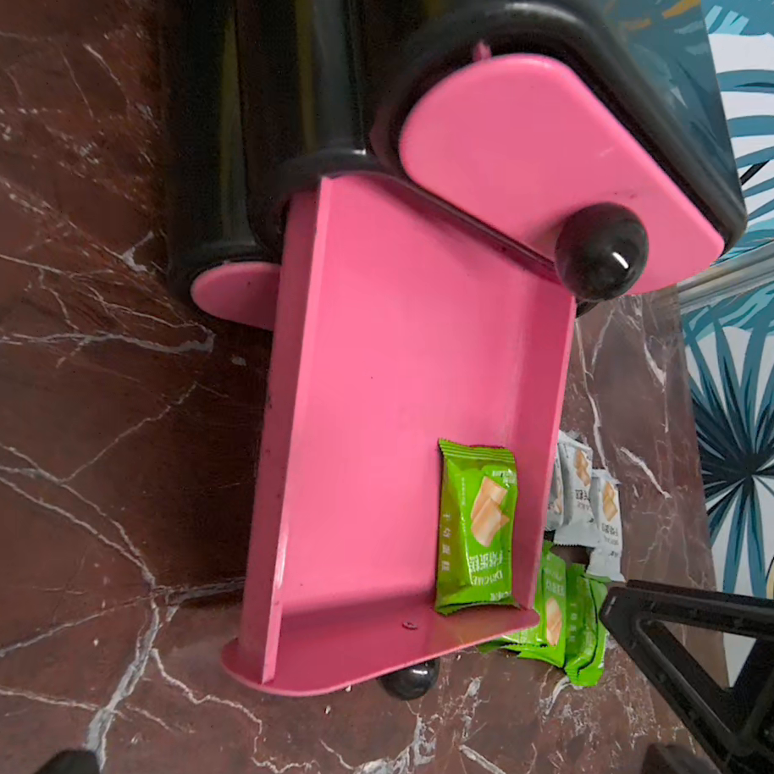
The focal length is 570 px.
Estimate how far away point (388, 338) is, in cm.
24.8
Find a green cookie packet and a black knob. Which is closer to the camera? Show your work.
Green cookie packet: pixel (481, 469), depth ≈ 28.8 cm
Black knob: pixel (599, 236), depth ≈ 19.2 cm
Depths: 19.2 < 28.8
Closer to the camera: black knob
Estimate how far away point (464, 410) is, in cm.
29.0
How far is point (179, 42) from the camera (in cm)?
23.3
